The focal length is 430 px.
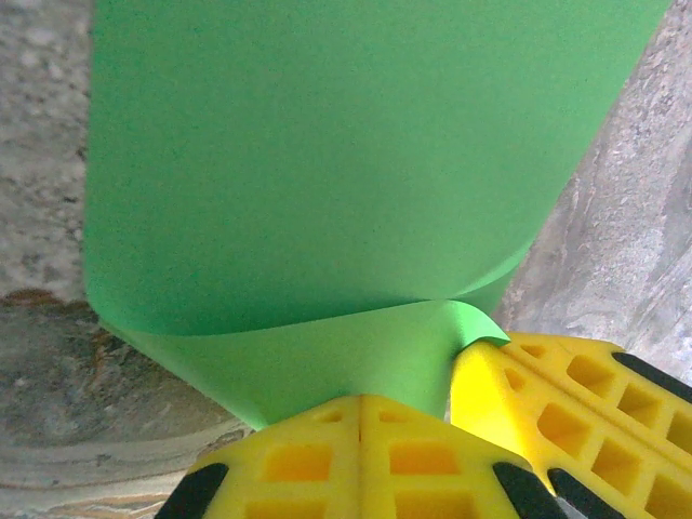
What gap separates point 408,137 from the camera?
0.072m

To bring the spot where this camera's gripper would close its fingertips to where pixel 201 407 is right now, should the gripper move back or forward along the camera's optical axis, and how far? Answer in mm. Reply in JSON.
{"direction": "back", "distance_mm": 17}

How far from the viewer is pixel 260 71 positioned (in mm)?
53

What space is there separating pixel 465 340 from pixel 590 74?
0.070 m

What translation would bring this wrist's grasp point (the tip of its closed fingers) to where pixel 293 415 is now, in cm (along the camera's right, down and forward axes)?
(-1.3, -0.3, -0.6)

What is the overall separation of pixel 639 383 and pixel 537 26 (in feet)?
0.268

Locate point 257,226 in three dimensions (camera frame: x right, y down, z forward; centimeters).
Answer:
(-1.4, -0.5, 6.4)

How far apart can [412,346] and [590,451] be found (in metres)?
0.043

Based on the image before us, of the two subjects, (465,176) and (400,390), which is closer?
(465,176)

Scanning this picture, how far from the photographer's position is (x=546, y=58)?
82 millimetres

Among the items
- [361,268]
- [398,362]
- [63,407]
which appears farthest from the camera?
[398,362]

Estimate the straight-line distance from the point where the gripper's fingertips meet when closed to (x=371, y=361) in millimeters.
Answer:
13

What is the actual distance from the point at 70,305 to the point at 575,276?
0.146m

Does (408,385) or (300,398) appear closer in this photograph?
(300,398)

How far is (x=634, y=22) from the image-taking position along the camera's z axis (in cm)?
9.0

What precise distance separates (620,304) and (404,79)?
0.589ft

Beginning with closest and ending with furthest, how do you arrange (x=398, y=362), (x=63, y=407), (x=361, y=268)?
1. (x=63, y=407)
2. (x=361, y=268)
3. (x=398, y=362)

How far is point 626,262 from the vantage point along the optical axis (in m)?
0.169

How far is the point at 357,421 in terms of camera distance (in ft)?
0.250

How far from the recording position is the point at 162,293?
6.0cm

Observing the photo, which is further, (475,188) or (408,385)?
(408,385)

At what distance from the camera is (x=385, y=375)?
10.3 cm

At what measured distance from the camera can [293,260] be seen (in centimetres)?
7.2

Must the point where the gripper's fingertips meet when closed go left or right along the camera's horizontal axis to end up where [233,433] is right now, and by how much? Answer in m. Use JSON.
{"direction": "left", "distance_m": 0.025}

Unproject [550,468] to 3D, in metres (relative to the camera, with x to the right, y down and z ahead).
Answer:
(0.034, 0.036, 0.072)

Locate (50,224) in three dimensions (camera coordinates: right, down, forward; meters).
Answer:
(-0.034, -0.004, 0.048)

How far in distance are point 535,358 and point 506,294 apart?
0.021m
